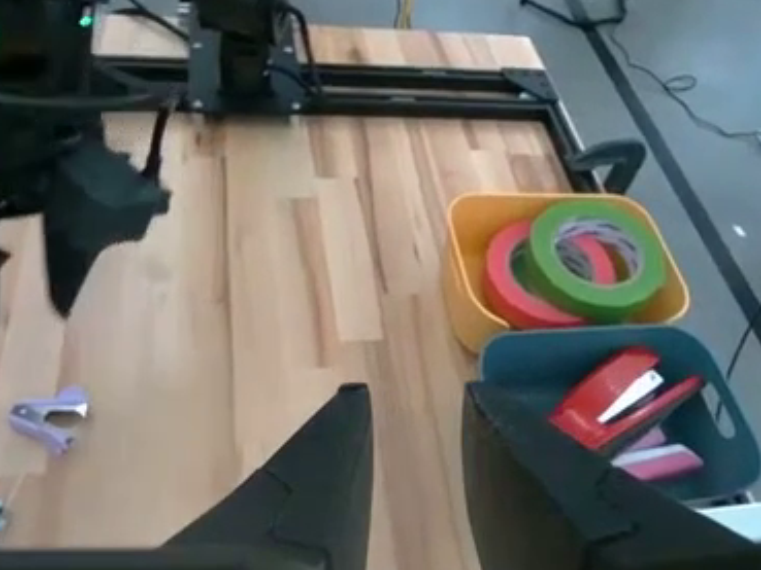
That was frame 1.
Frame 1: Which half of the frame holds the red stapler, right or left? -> Right.
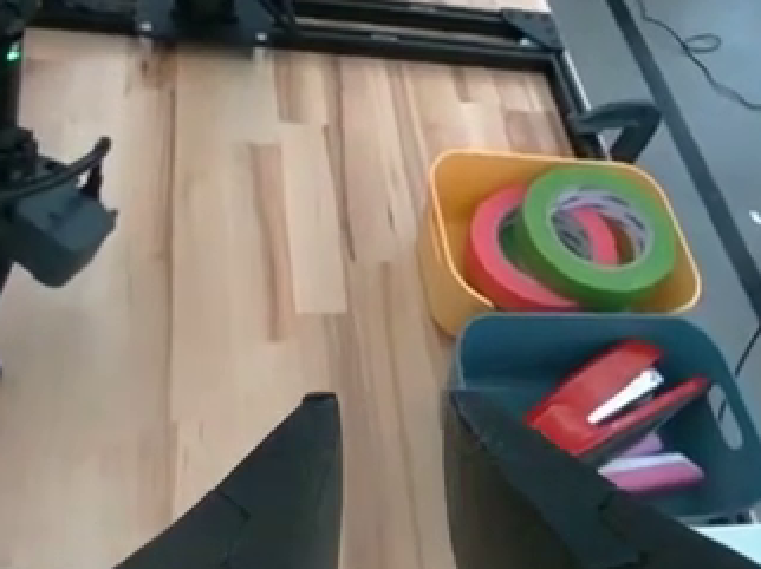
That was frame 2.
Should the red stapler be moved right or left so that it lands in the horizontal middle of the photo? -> Left.
